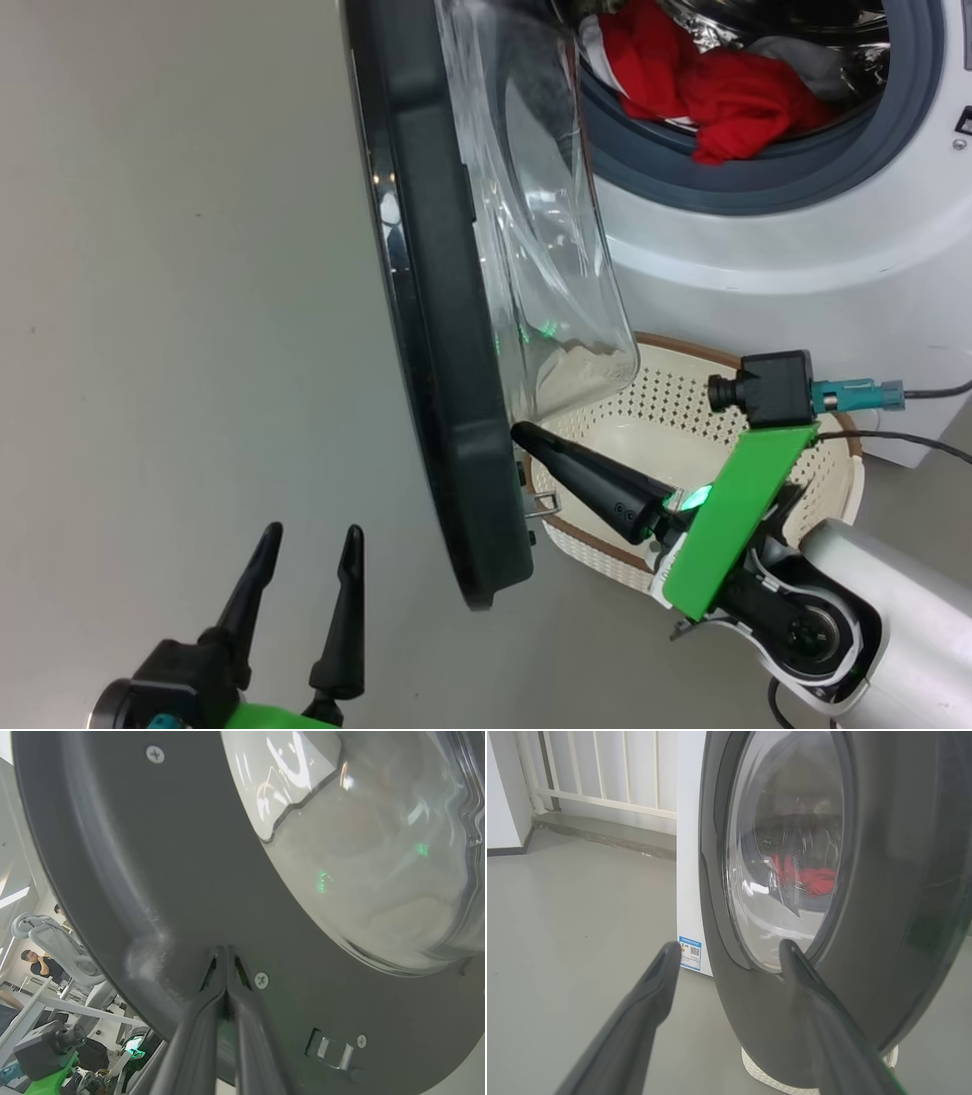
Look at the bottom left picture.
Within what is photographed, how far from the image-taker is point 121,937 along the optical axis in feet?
0.321

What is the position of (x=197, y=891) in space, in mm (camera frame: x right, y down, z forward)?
(-20, -9, 107)

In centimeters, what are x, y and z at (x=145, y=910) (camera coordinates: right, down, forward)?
(-3.9, -0.1, 9.7)

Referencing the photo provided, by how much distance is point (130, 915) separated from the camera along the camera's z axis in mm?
97

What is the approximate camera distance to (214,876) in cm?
11.2

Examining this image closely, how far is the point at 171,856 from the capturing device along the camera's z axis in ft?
0.339

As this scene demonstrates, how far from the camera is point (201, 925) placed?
0.351 ft

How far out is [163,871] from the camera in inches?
3.96

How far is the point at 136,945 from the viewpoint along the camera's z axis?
3.90 inches

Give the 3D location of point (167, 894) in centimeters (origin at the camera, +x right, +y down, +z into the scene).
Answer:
(-3.1, -0.8, 10.1)

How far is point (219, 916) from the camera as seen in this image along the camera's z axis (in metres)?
0.111

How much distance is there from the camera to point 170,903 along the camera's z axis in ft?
0.331
